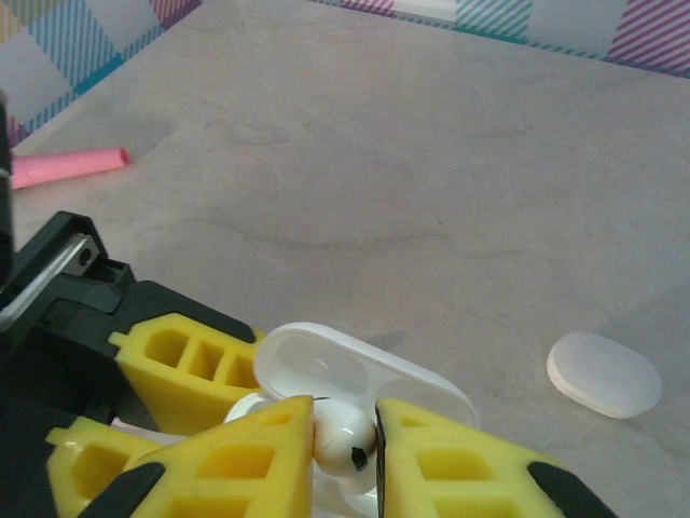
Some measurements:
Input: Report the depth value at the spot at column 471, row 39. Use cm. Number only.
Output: 48.5
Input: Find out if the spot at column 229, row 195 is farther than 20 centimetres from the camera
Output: yes
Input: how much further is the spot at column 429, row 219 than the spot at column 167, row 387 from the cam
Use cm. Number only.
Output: 24.6
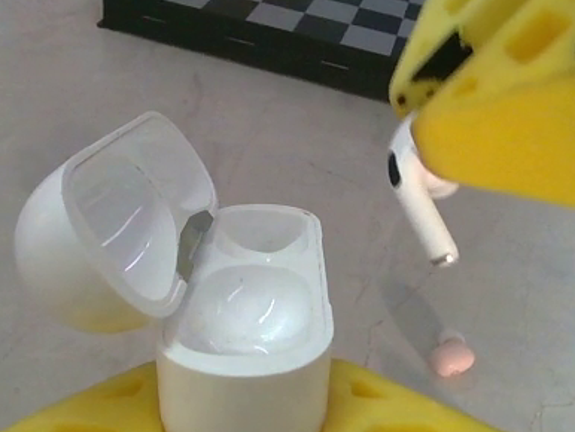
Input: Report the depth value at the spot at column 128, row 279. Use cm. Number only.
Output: 6.4
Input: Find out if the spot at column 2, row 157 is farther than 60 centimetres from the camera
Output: no
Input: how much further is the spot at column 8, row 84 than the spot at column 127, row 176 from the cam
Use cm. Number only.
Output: 34.5
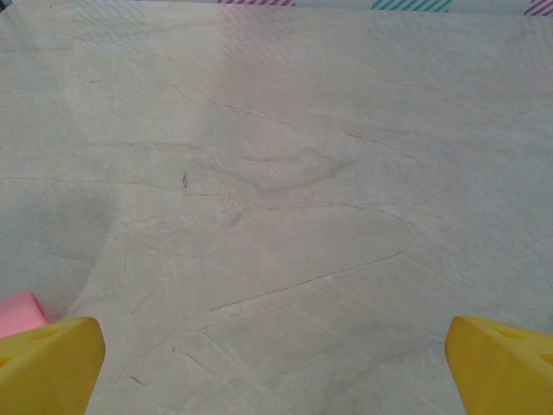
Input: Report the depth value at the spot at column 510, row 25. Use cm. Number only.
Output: 35.2
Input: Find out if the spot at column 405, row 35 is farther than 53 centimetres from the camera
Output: no
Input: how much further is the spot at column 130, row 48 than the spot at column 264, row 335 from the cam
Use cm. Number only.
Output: 15.2
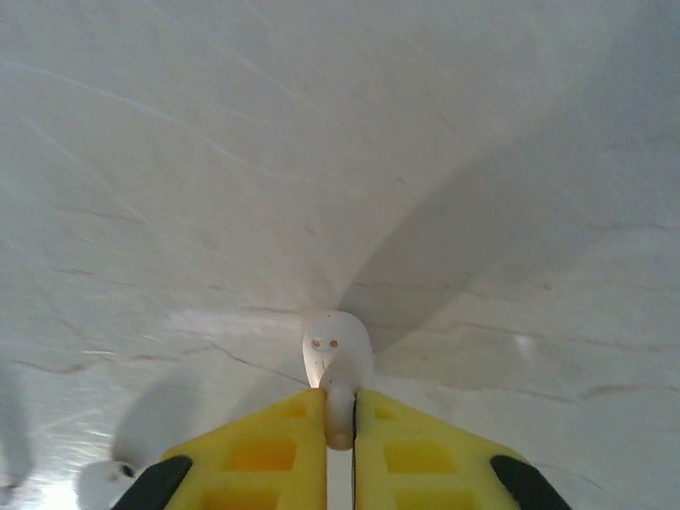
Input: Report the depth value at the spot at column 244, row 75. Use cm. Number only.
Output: 8.4
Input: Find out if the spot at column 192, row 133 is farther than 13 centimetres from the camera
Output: no
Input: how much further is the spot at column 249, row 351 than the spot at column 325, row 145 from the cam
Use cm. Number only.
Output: 2.2
